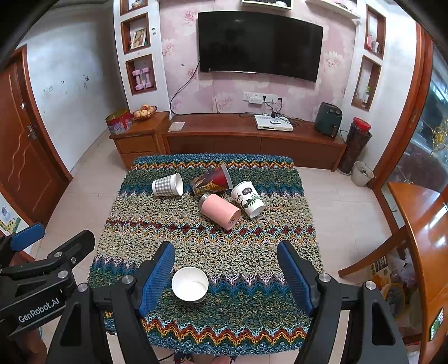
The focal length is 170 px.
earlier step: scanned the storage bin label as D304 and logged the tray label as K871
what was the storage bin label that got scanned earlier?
the storage bin label was D304.

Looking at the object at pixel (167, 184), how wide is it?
approximately 6.0cm

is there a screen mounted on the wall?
yes, there's a big dark screen on the back wall.

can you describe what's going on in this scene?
a black gripper is reaching over a patterned cloth that has several cup-like items on it, some of them lying on their sides. behind it there's a brown cabinet with a big screen on the wall above, and wooden doors and shelves around the room.

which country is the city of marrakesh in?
marrakesh is in morocco.

